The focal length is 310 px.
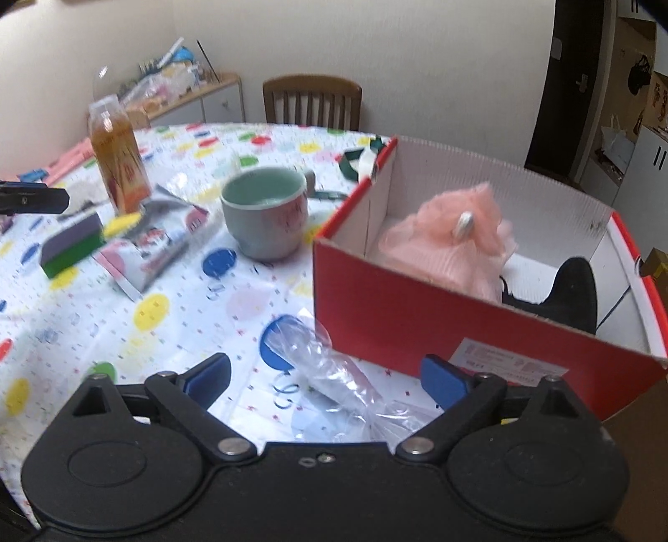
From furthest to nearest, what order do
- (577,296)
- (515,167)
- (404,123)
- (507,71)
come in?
(404,123)
(507,71)
(515,167)
(577,296)

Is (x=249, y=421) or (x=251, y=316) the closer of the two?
(x=249, y=421)

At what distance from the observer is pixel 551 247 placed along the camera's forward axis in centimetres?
28.9

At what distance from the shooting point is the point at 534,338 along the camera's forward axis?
13.8 centimetres

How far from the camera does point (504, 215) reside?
296 mm

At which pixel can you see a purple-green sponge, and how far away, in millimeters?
(73,246), 297 millimeters

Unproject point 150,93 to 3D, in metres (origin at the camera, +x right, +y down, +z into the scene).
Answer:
(-0.576, -0.622, 0.745)

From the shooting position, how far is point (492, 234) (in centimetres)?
22.5

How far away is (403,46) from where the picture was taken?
2.825 feet

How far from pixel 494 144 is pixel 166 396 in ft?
4.33

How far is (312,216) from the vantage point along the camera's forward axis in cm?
36.3

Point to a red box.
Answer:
(451,309)

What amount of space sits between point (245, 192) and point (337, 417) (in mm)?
234

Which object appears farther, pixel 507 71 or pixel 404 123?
pixel 404 123

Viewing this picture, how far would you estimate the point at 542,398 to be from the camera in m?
0.07

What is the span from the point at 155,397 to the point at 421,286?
0.12 m

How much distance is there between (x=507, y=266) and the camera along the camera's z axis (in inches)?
11.92

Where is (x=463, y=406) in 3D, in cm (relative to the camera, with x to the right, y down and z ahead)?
(3.8, 3.4, 7.7)

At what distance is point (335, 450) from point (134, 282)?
29.2 cm
